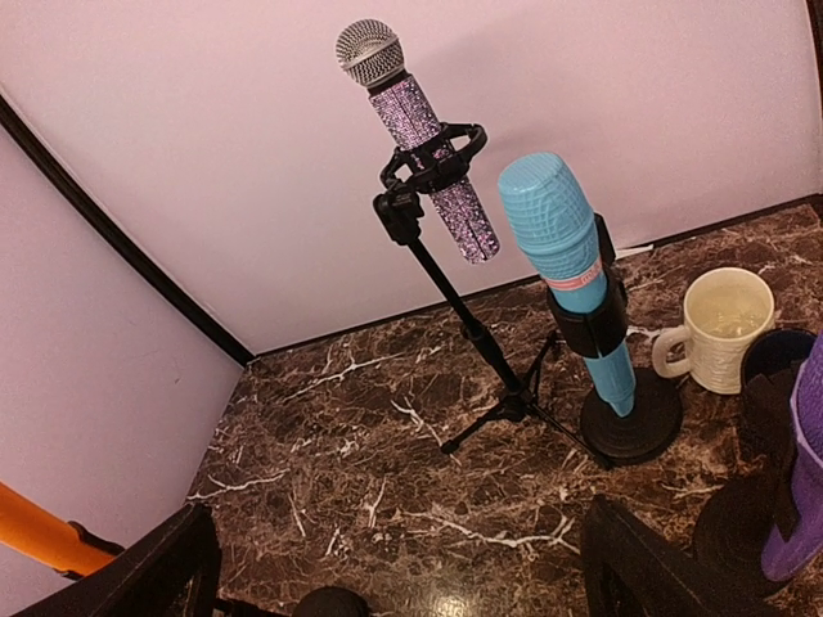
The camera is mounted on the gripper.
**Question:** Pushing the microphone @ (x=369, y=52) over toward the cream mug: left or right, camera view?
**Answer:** Right.

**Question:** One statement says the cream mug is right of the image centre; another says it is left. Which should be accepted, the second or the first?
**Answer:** The first.

